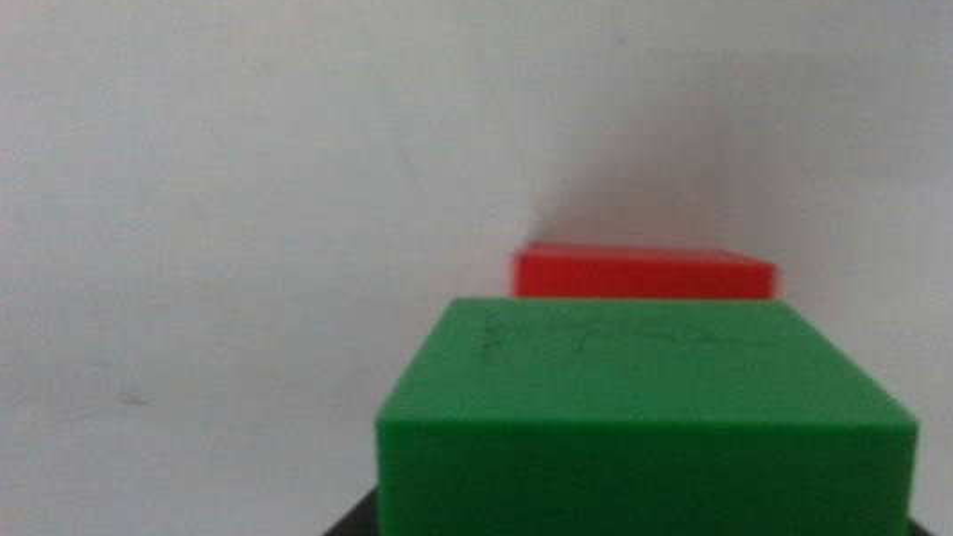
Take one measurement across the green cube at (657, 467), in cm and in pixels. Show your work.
Real size ≈ 5.5 cm
Endpoints: (380, 467), (910, 467)
Size in pixels = 910 - 380 = 530 px
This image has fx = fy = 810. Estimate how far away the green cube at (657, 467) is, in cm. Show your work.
Distance = focal length × real size / size in pixels = 810 × 5.5 / 530 = 8.4 cm
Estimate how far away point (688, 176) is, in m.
0.197
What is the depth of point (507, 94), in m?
0.193
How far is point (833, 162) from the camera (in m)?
0.198
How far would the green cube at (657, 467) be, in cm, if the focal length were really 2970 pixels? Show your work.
Distance = focal length × real size / size in pixels = 2970 × 5.5 / 530 = 30.8 cm
